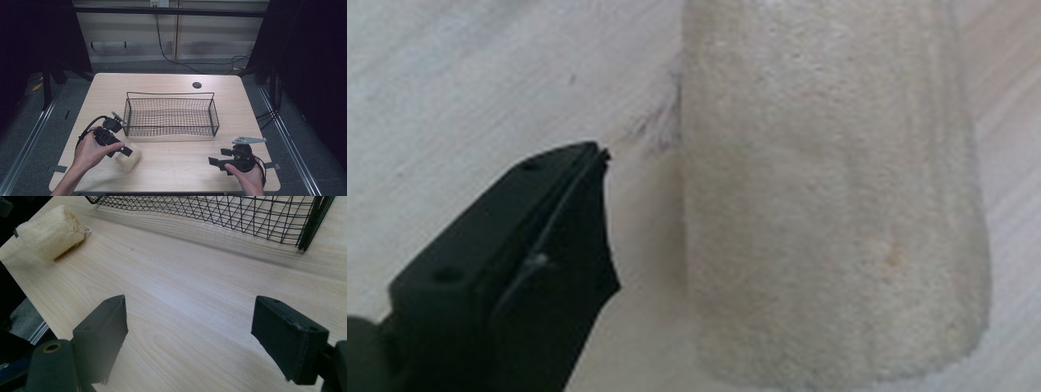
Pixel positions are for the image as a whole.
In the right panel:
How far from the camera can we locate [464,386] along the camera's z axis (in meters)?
0.071

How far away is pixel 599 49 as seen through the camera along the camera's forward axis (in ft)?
0.568

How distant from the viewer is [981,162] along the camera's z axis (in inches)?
7.45

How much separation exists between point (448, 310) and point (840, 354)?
0.246ft

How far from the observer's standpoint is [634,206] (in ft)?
0.587

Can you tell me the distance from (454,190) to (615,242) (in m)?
0.039

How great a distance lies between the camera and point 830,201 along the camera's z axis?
0.403ft

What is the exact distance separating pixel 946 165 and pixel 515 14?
106mm

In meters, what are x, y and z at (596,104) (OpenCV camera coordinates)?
(-0.023, -0.023, 0.175)

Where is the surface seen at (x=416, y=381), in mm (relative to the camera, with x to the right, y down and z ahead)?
(-26, 17, 71)

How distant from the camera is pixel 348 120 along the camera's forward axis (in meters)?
0.169

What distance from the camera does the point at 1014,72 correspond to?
18.7 centimetres

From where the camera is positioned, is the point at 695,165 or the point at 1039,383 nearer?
the point at 695,165

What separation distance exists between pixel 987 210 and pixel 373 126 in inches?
6.26

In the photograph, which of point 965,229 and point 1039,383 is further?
point 1039,383

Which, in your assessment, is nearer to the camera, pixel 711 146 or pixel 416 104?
pixel 711 146

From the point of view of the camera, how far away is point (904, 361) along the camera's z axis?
4.79 inches
